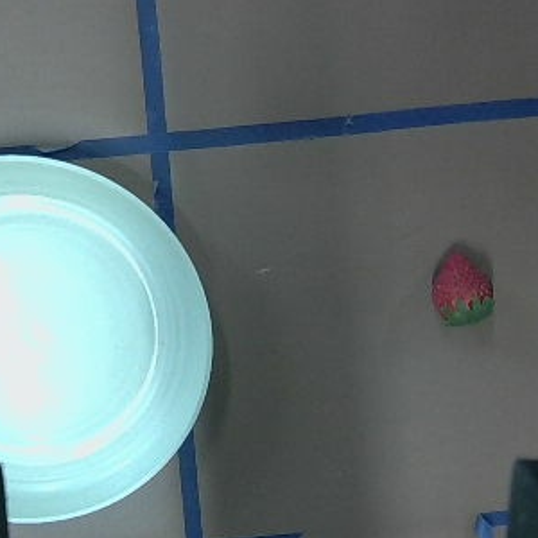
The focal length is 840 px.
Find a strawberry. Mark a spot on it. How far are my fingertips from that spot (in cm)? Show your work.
Where the fingertips would meet: pixel (256, 484), depth ≈ 15.9 cm
Strawberry: pixel (461, 287), depth ≈ 44.1 cm
Ahead = object depth − fingertip depth = 44.1 − 15.9 = 28.2 cm
Right of the fingertips ≈ 12.8 cm
Down from the fingertips ≈ -3.5 cm
Total distance = √(ahead² + right² + down²) = √(28.2² + 12.8² + (-3.5)²) = 31.2 cm
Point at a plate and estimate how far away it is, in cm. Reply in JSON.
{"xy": [20, 327], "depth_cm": 45.4}
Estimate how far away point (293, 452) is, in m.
0.482
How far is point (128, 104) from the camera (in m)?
0.434
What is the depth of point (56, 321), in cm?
45.4
